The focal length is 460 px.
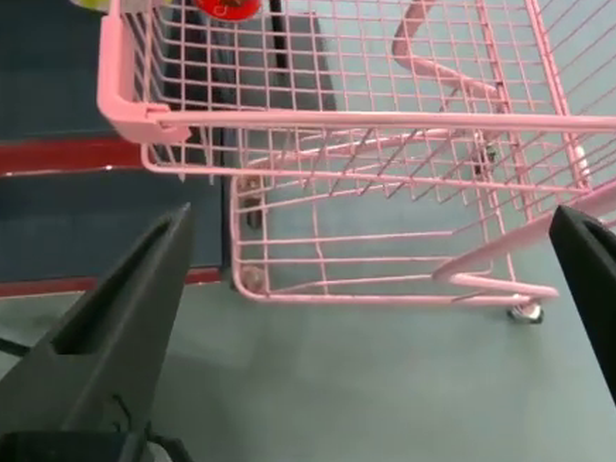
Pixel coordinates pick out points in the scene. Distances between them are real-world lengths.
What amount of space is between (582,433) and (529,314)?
0.879 feet

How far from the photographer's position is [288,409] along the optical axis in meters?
0.95

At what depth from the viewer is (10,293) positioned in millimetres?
919

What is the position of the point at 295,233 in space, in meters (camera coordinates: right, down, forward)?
(-0.024, 0.007, 1.038)

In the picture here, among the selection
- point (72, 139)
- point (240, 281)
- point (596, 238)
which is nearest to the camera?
point (596, 238)

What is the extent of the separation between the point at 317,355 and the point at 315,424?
0.14m

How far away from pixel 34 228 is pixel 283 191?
1.623ft

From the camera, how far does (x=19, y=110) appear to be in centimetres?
53.0

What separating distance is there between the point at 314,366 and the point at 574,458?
574mm

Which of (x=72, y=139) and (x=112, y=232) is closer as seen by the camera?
(x=72, y=139)

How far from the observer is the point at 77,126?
0.52 m

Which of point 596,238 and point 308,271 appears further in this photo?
point 308,271

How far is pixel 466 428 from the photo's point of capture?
36.90 inches

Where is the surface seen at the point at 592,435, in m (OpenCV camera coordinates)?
(0.603, 0.434, 0.935)

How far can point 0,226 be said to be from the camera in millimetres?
903

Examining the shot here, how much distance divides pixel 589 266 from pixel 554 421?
1.04m

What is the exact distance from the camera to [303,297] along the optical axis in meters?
0.89

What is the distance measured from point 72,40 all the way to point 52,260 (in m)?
0.47

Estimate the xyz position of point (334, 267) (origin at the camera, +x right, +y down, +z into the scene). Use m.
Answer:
(0.060, 0.081, 1.011)

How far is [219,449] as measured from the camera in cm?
92.7

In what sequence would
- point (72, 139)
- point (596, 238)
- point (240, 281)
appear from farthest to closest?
point (240, 281) > point (72, 139) > point (596, 238)

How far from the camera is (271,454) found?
926 mm

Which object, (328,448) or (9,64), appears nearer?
(9,64)
